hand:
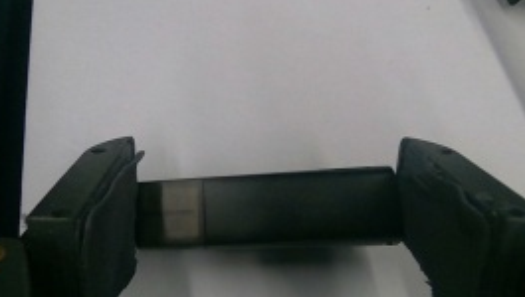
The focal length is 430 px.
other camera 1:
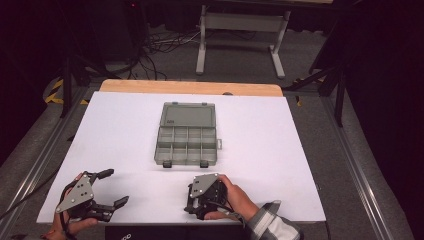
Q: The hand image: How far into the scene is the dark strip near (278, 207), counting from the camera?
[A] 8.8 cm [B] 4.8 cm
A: A
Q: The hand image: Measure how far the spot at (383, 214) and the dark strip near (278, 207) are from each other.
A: 2.1 cm
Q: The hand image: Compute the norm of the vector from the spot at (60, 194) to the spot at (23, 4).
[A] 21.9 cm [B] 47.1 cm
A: A
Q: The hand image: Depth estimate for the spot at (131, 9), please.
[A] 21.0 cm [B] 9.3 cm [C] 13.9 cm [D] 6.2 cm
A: C
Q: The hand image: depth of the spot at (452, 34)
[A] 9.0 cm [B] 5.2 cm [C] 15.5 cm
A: C
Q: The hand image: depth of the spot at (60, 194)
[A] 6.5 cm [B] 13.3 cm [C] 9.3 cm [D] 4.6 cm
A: A
